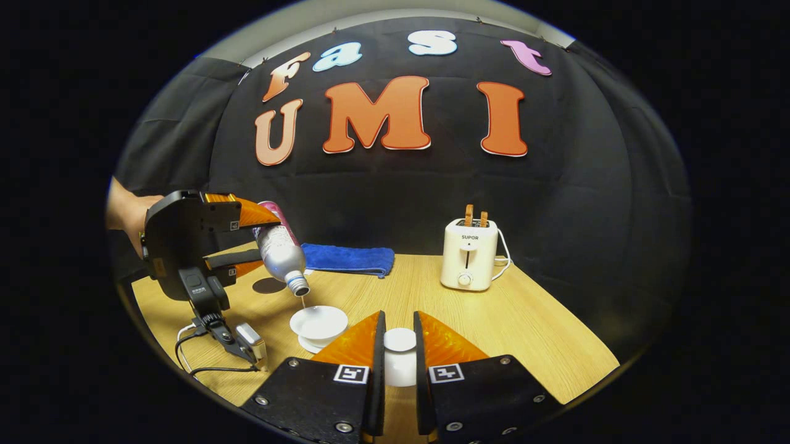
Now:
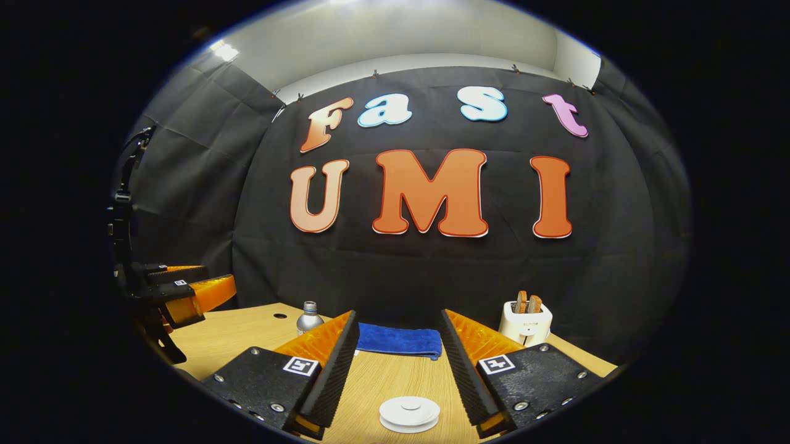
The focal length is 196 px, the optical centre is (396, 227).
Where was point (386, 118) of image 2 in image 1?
[338, 61]
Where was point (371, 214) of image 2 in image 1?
[321, 139]
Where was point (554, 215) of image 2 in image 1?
[505, 134]
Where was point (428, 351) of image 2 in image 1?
[375, 268]
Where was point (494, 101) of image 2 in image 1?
[445, 40]
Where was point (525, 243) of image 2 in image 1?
[473, 158]
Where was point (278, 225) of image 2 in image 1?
[246, 167]
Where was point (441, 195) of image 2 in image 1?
[383, 114]
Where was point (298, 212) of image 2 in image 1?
[262, 150]
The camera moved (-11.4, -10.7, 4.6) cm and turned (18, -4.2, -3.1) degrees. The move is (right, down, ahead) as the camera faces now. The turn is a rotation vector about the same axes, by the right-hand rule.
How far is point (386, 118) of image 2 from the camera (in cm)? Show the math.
Match in image 1: (338, 61)
Lens distortion: too large to triangulate
Estimated depth: about 67.6 cm
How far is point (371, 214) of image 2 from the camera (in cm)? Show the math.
Match in image 1: (321, 139)
Lens distortion: too large to triangulate
Estimated depth: about 63.0 cm
